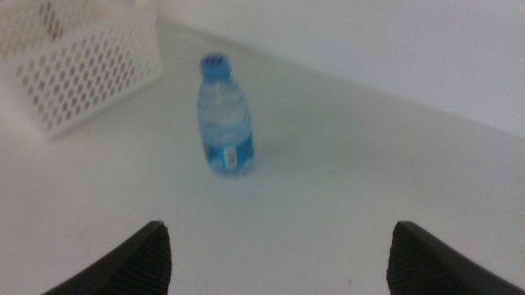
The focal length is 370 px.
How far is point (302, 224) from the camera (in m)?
0.438
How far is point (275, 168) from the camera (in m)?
0.507
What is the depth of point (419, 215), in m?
0.440
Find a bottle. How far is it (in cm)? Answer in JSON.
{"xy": [223, 111], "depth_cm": 41.2}
